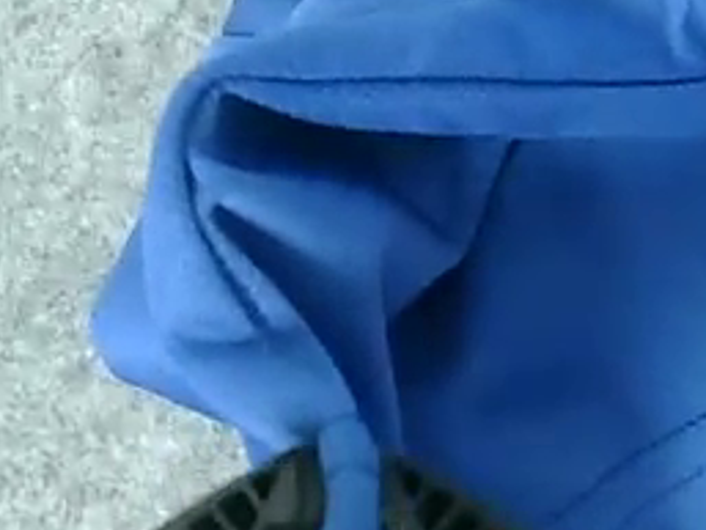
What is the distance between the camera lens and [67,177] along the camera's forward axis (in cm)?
27.2

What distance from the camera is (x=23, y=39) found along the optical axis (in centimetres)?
28.0

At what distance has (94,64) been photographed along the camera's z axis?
0.270m

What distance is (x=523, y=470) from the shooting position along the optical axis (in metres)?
0.196

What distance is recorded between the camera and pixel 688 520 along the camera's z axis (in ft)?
0.617

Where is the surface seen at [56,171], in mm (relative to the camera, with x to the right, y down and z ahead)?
(-64, -20, 274)

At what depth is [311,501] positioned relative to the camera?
0.123 meters

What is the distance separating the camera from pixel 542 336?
0.196 meters

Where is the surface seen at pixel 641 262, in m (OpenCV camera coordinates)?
(0.045, 0.000, 0.191)

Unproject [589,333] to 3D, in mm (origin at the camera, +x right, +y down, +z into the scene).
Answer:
(37, 11, 194)

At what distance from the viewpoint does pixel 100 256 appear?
26.8cm

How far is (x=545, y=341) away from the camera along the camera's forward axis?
0.643ft
